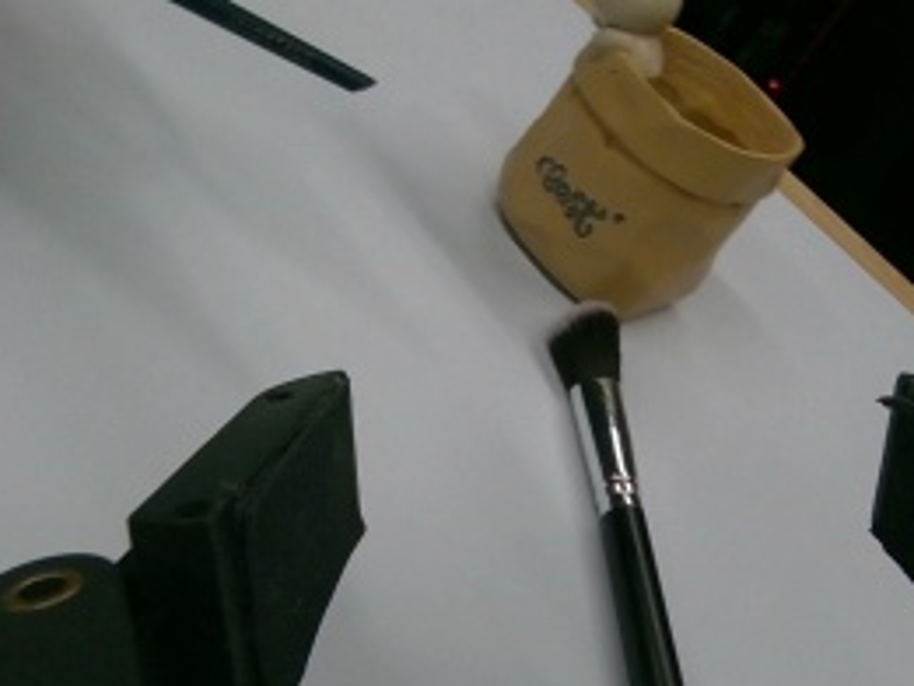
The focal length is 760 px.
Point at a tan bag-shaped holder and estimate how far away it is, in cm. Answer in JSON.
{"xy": [649, 159], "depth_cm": 22.9}
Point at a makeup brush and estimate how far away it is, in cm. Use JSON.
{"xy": [586, 334], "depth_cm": 23.6}
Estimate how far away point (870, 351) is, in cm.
35.1
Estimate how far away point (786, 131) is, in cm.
25.5
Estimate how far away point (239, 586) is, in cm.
6.8
